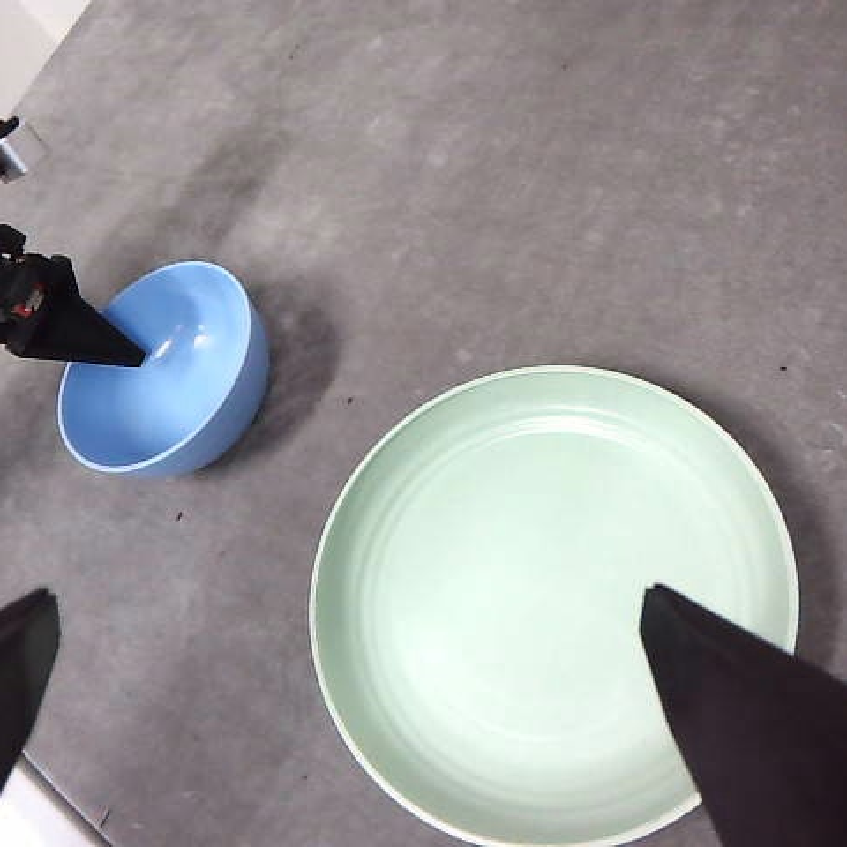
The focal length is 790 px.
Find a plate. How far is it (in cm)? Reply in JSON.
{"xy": [547, 592], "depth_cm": 34.3}
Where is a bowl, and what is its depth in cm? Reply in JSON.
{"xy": [168, 371], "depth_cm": 50.2}
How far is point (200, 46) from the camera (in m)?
0.68
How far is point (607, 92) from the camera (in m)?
0.45
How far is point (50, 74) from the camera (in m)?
0.79
